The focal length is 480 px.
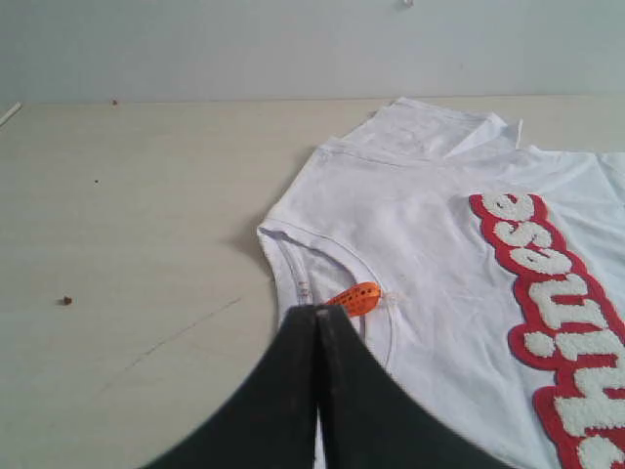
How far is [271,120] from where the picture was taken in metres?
0.611

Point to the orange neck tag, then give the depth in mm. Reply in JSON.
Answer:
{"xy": [354, 298], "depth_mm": 332}

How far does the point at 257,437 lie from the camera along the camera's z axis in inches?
2.57

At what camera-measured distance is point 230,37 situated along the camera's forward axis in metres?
0.605

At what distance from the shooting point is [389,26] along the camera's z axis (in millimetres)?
606

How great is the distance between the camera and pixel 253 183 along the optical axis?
0.491 metres

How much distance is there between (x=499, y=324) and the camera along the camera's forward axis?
0.340 m

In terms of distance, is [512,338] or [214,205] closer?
[512,338]

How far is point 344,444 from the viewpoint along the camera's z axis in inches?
2.49

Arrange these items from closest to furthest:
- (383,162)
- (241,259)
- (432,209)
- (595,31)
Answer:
(241,259) < (432,209) < (383,162) < (595,31)

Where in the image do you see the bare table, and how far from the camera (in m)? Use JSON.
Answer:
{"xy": [128, 245], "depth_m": 0.412}

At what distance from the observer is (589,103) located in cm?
64.2

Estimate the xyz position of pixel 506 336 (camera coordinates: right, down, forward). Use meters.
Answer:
(0.134, 0.085, 0.332)

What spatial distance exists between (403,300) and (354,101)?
1.217 ft

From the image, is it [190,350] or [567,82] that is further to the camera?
[567,82]

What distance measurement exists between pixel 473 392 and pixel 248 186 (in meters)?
0.286

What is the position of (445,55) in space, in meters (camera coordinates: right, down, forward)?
(0.176, -0.206, 0.632)

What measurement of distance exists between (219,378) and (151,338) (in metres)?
0.060

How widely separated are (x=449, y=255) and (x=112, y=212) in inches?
12.07
